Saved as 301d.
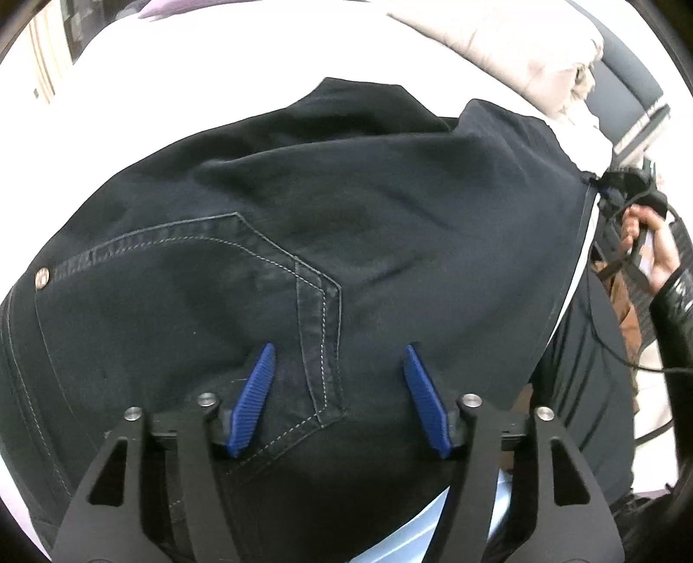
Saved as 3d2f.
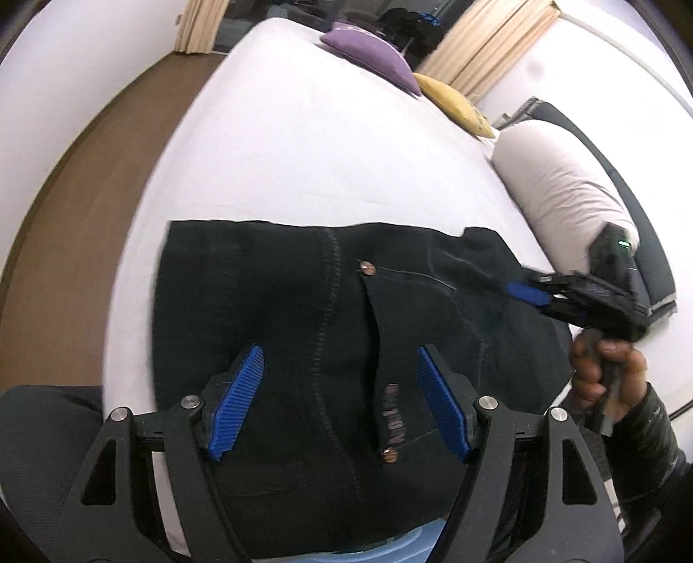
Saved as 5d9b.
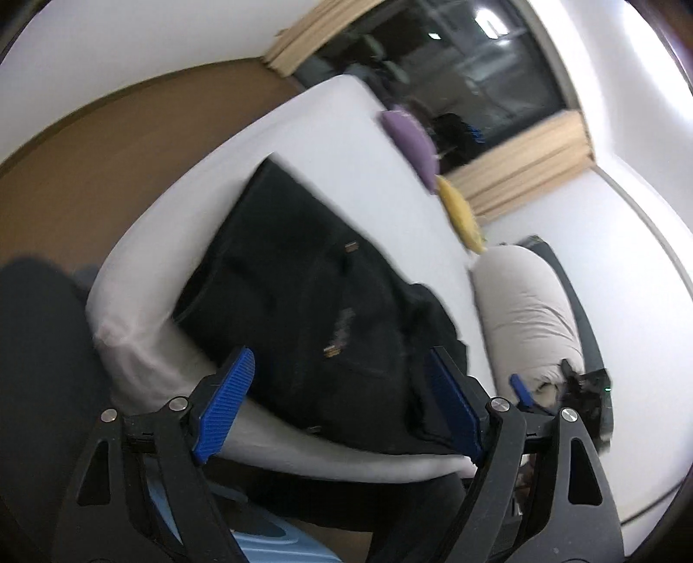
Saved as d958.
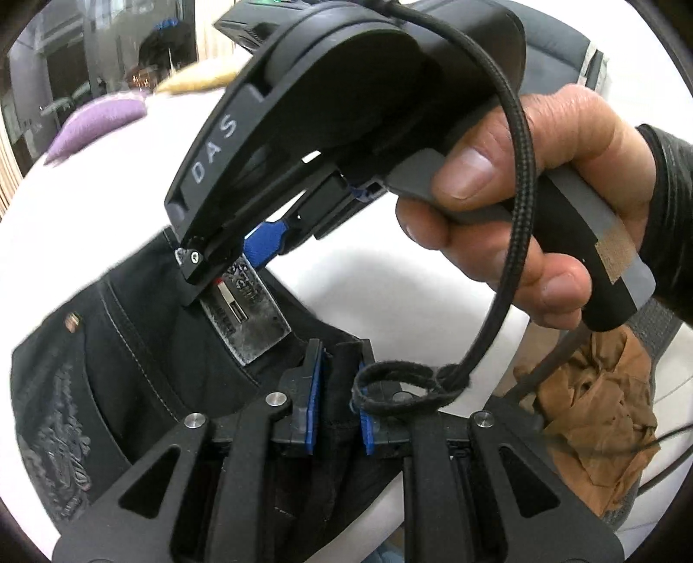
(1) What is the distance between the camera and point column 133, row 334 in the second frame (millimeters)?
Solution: Its depth is about 128 millimetres.
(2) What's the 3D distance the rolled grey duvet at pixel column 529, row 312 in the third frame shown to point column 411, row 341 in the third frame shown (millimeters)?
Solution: Straight line: 755 millimetres.
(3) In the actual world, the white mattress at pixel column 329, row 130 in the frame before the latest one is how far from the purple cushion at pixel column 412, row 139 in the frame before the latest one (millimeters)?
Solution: 679 millimetres
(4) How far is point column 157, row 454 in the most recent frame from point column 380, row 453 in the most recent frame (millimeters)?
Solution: Around 68 millimetres.
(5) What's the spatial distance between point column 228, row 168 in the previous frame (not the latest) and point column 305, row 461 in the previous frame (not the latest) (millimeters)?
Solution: 352 millimetres or so.
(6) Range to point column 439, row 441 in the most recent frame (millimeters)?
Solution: I'd estimate 62 millimetres.
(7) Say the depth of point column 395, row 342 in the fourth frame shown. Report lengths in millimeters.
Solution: Around 214 millimetres.
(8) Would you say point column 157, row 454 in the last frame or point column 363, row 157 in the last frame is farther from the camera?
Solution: The farther one is point column 363, row 157 in the last frame.
